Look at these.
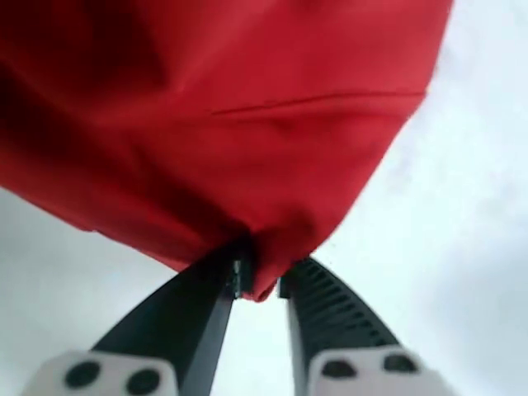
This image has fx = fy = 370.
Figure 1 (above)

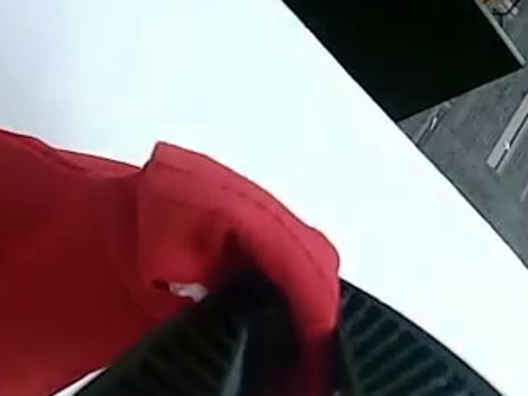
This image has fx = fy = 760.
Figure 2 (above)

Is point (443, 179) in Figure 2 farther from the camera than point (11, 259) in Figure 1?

yes

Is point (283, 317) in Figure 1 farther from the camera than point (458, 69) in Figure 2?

no

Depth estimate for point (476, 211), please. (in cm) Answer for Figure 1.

10.7 centimetres

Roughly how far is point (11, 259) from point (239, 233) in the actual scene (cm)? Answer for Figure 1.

7.9 centimetres

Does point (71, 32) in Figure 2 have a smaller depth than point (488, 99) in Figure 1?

no

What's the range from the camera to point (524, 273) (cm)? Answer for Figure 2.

36.1 centimetres

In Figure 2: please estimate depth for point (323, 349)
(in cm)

12.3 centimetres

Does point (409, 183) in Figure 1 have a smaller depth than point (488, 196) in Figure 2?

yes

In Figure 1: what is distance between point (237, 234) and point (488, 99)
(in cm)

8.3 centimetres

